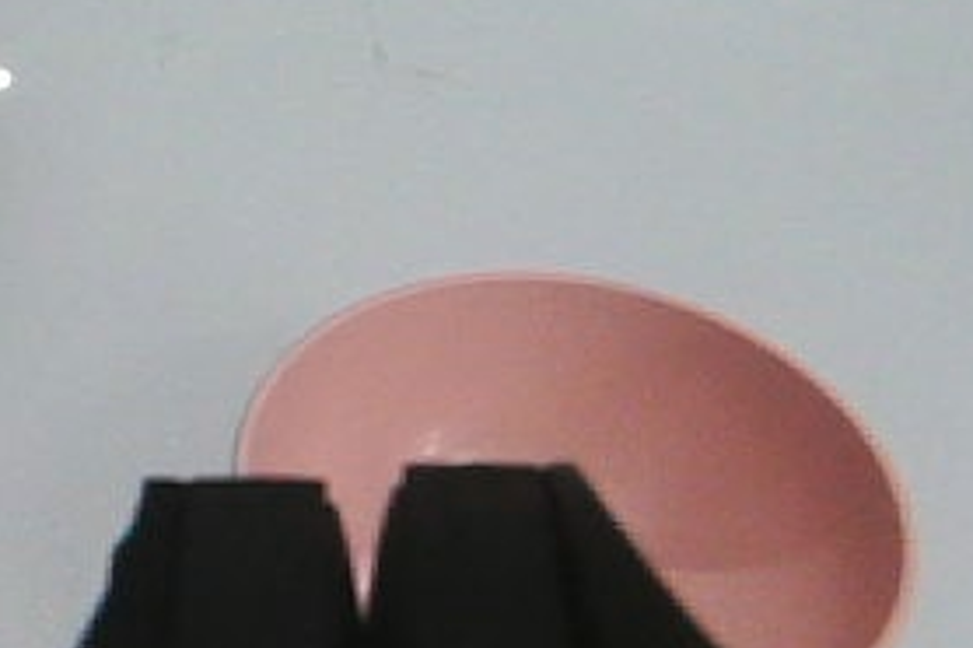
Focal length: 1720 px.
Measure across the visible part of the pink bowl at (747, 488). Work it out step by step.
Actual size ≈ 13.1 cm
Edges: (275, 368), (907, 564)
Size in the image = √((907 − 275)² + (564 − 368)²) = 662 px
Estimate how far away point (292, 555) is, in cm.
9.9
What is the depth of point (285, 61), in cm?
60.1
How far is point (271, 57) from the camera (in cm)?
60.3
